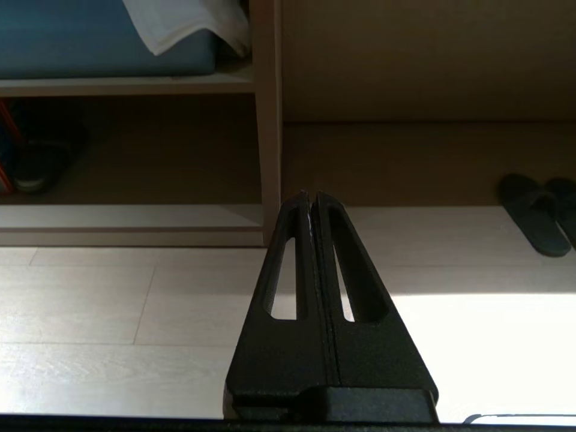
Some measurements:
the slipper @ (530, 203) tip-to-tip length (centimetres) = 25.8
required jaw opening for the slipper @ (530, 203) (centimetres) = 11.4
